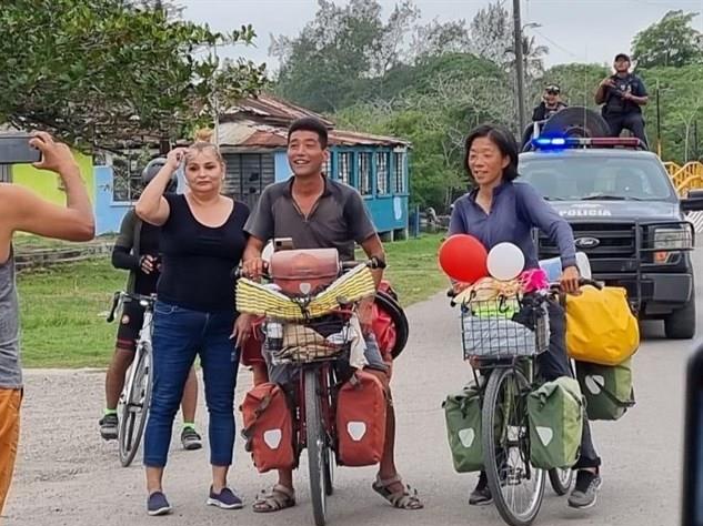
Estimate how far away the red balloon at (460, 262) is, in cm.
701.2
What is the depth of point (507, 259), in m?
6.895
